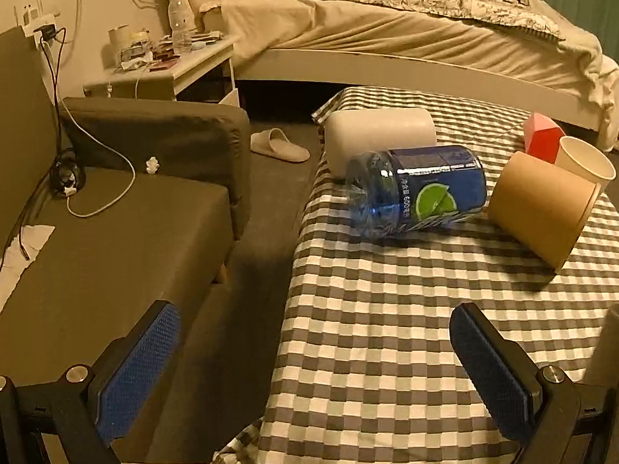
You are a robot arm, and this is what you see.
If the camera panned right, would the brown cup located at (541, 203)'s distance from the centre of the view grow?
No
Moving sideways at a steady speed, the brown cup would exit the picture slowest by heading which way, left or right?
Left
